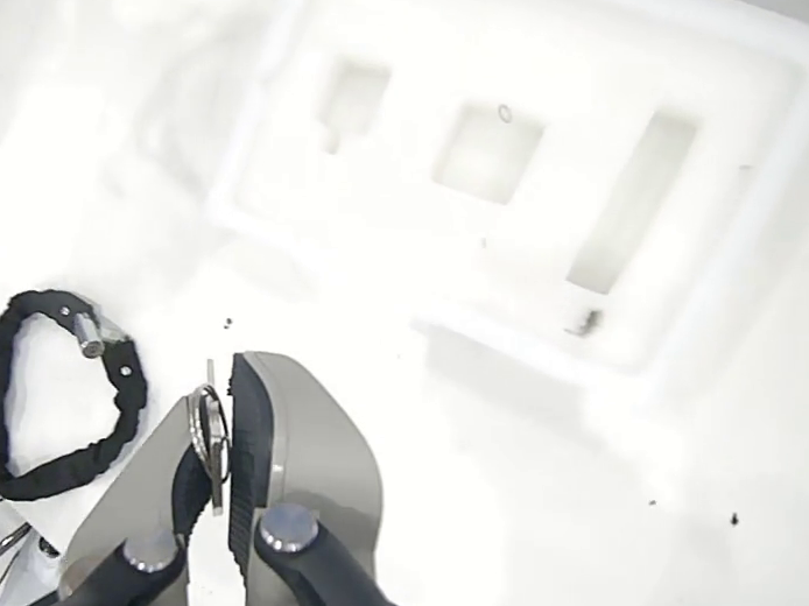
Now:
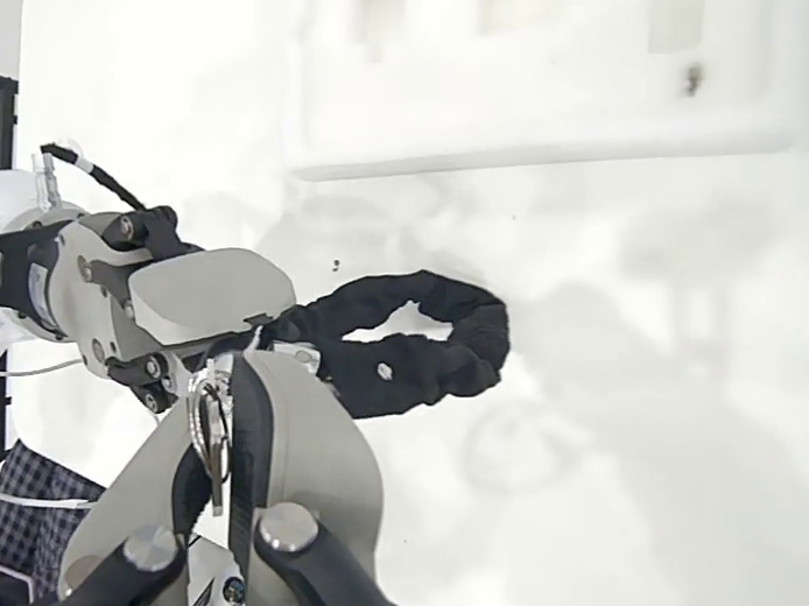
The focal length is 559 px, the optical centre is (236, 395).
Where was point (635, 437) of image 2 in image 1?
[428, 585]
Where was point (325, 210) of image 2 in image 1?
[235, 264]
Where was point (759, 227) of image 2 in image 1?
[589, 462]
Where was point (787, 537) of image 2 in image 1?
out of view
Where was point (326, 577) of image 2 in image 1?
on the gripper
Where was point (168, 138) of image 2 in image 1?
[97, 104]
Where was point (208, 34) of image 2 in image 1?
[173, 11]
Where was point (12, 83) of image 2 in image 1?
out of view
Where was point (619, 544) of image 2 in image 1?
out of view
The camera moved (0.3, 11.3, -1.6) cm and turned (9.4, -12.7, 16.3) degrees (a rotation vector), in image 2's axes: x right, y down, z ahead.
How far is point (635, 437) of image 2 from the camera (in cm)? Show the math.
Same point in image 1: (428, 585)
Lens distortion: too large to triangulate
Depth by eye ≈ 34.3 cm
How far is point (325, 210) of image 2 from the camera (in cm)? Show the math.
Same point in image 1: (235, 264)
Lens distortion: small
With the camera's turn undone = (235, 264) rotated by (-9.4, 12.7, -16.3) degrees = (334, 344)
Shift in y = 344 − 210 = 134 px
Pixels from centre = 344 − 395 = -51 px
Depth = (focal length × move down − pixels from centre × move ahead) ÷ shift = (559 × 11.3 − (-51) × (-1.6)) ÷ 134 = (6316.7 − 81.6) ÷ 134 = 6235.1 ÷ 134 = 46.5 cm
